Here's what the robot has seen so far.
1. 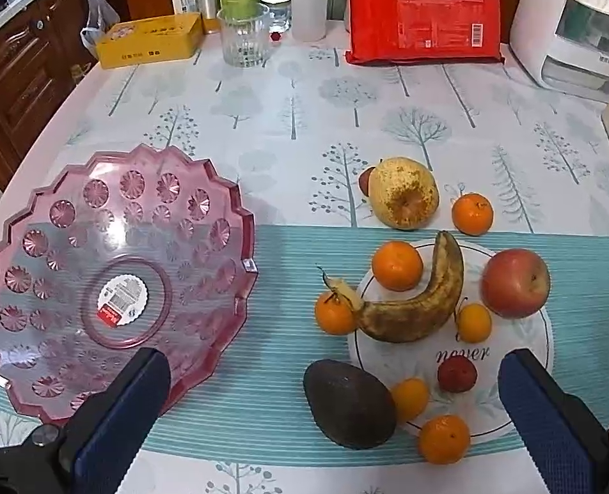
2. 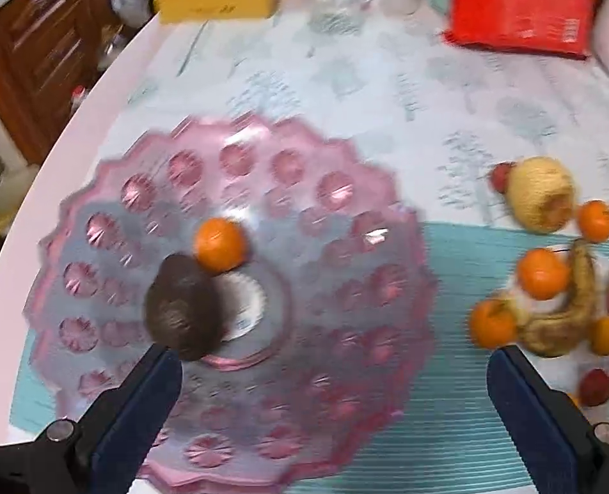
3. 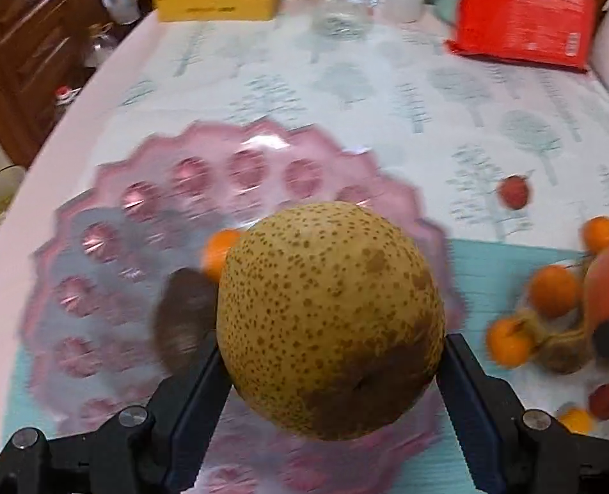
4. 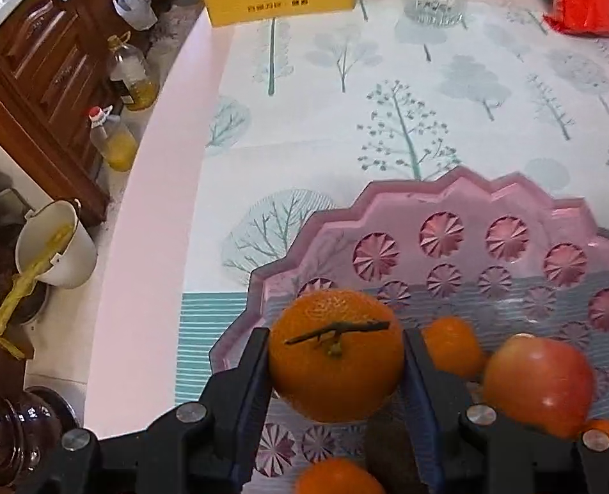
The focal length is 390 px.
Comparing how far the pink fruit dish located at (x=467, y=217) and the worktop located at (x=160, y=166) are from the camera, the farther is the worktop.
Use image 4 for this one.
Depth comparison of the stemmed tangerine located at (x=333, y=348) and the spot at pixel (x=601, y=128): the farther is the spot at pixel (x=601, y=128).
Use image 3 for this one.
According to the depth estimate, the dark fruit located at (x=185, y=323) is twenty-two centimetres from the camera.
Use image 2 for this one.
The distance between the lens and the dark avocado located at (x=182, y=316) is twenty-four centimetres.
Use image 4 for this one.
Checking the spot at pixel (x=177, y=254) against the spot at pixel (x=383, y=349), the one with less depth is the spot at pixel (x=383, y=349).
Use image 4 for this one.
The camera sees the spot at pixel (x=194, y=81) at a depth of thirty-eight centimetres.
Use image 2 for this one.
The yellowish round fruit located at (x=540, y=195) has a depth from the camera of twenty-nine centimetres.
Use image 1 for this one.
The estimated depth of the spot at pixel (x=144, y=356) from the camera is ten centimetres.
